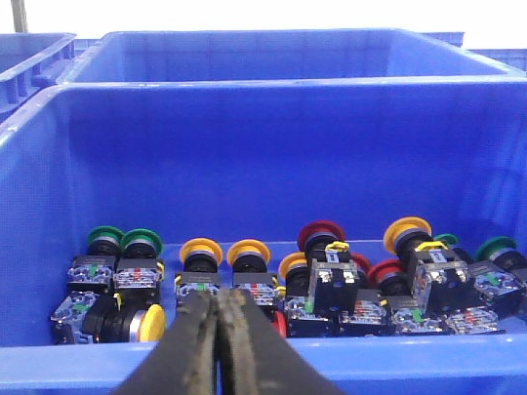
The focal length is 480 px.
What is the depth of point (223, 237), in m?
0.467
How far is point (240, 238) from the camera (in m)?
0.468
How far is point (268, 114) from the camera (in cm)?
41.2
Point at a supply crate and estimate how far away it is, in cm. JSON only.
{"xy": [216, 56], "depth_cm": 68.0}
